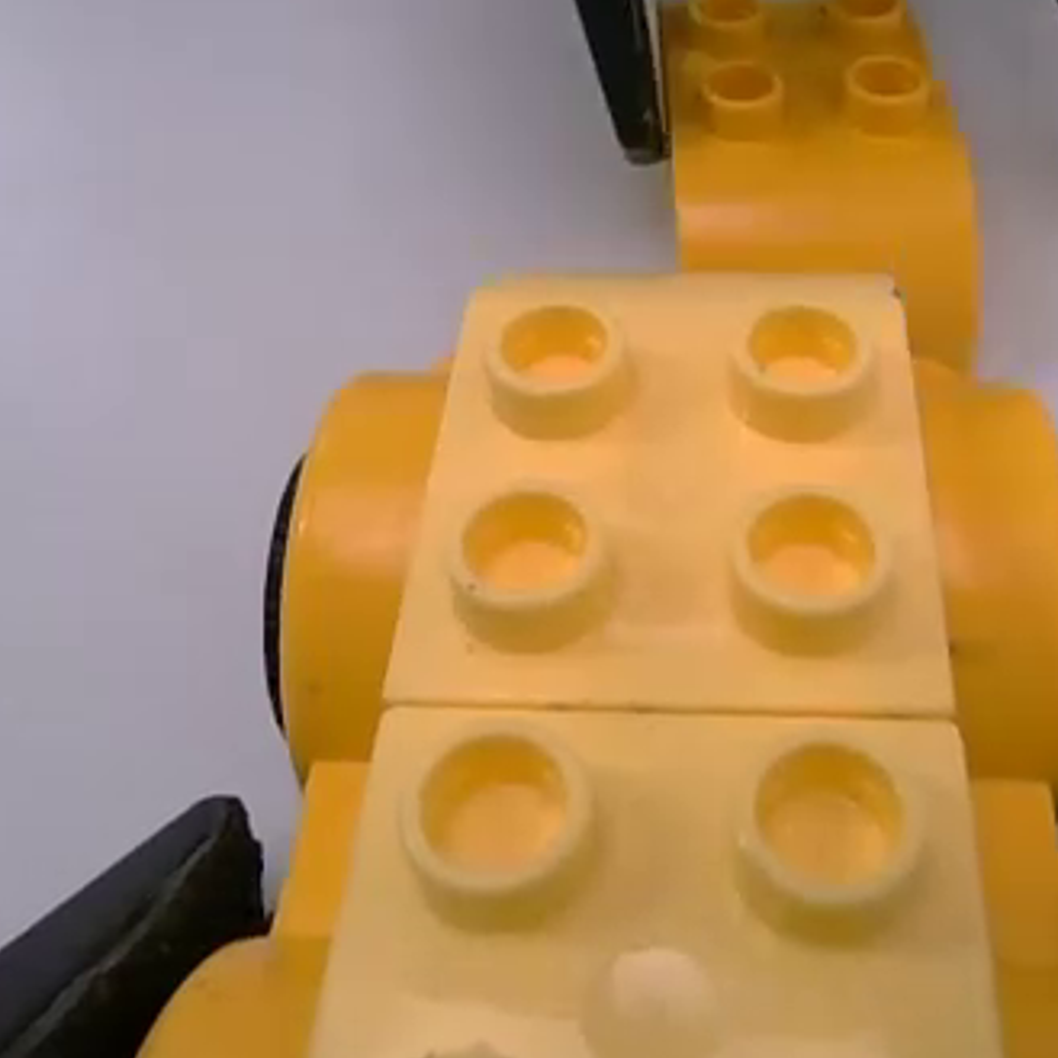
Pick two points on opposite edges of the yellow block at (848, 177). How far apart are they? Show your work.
Physical span ≈ 3.1 cm
Endpoints: (677, 193), (968, 167)
Span in pixels = sqrt((968 - 677)^2 + (193 - 167)^2) = 292 px
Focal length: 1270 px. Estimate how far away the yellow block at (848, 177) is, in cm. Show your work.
Depth = focal length * physical span / span in pixels = 1270 * 3.1 / 292 = 13.5 cm
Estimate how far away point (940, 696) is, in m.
0.067
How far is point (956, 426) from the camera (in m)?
0.090
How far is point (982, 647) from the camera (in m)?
0.080
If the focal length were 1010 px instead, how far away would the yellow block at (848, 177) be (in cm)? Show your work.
Depth = focal length * physical span / span in pixels = 1010 * 3.1 / 292 = 10.7 cm
